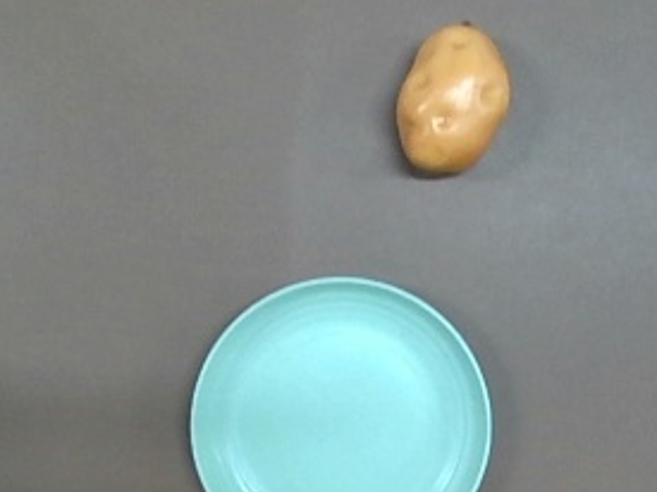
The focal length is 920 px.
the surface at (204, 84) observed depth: 63.2 cm
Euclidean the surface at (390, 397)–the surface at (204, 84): 24.1 cm
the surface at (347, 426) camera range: 61.0 cm
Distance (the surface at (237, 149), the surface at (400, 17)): 13.8 cm
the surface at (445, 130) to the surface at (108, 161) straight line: 22.6 cm
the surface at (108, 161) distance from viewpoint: 63.4 cm
